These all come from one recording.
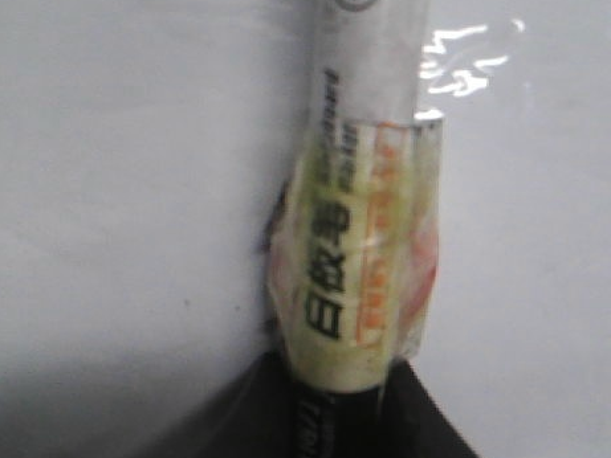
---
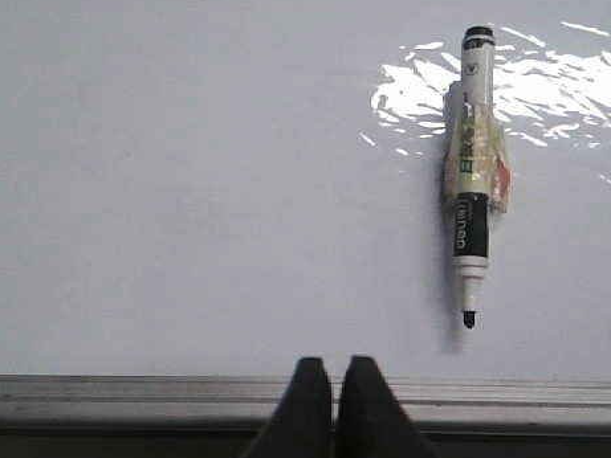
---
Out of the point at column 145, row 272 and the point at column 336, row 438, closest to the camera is the point at column 336, row 438.
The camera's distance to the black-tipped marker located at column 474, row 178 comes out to 28.1 cm.
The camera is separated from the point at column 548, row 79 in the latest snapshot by 32.2 cm.
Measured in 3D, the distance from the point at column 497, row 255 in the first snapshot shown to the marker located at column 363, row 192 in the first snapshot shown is 5.1 cm.
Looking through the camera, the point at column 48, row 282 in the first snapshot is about 11.5 cm away.
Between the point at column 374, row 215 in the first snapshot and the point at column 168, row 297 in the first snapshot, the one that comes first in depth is the point at column 374, row 215 in the first snapshot.
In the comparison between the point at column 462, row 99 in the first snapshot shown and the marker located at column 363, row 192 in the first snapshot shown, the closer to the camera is the marker located at column 363, row 192 in the first snapshot shown.
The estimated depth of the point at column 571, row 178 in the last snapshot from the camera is 30.8 cm.
